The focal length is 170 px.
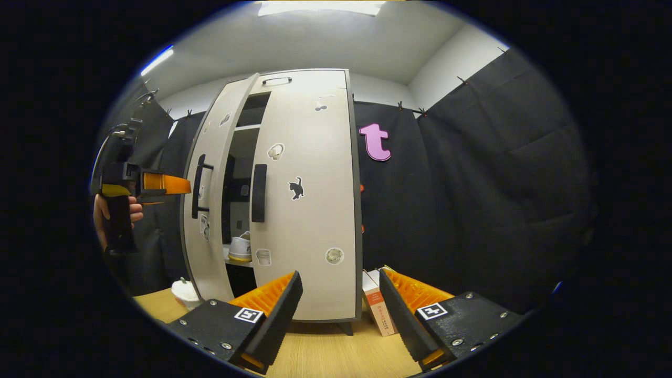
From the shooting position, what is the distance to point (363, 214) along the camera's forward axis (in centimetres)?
85.8

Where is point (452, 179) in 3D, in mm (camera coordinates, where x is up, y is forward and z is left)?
(93, 822, -688)

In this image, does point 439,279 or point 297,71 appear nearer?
point 297,71

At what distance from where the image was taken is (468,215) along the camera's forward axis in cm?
69.5

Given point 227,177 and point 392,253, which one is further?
point 392,253

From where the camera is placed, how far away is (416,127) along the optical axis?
103.5 centimetres

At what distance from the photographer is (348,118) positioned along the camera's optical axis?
1.474 feet

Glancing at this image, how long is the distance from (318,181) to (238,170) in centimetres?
50.1

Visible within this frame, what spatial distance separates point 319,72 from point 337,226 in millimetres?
654

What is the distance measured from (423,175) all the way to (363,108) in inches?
25.80

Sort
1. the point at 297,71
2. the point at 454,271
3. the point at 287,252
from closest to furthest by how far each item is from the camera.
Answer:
the point at 287,252 < the point at 297,71 < the point at 454,271

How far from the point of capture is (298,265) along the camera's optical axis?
358mm

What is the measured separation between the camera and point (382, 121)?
101.3cm

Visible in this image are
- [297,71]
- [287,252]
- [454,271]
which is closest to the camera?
[287,252]

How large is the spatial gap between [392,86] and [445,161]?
1639mm

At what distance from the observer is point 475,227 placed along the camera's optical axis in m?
0.634

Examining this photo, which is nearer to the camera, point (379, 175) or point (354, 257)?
point (354, 257)

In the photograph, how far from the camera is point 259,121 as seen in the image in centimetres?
64.8

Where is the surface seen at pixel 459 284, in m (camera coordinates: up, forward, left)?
(-0.587, 0.614, -0.692)

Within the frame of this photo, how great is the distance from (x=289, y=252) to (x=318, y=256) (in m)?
0.071

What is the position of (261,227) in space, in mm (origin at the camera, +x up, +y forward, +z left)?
(-94, 366, 182)

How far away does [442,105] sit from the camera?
0.831 metres

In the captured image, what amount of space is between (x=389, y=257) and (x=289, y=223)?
66.3 cm
